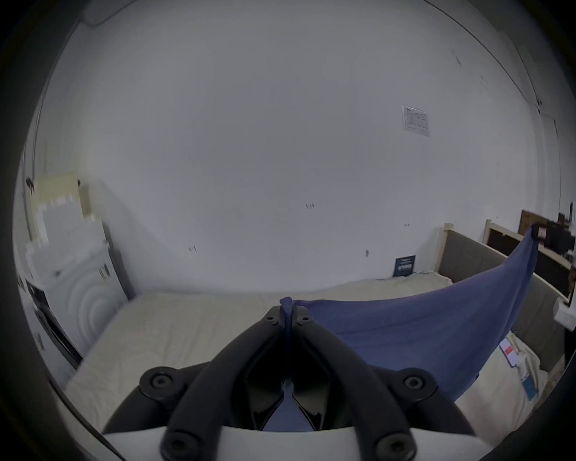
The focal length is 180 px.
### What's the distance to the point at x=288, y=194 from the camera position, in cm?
85

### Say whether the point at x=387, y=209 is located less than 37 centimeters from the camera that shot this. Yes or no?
no

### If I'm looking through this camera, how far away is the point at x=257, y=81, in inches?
26

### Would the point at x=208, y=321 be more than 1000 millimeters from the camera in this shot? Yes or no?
no

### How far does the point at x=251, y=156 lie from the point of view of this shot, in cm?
79

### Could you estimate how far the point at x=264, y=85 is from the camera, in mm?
679

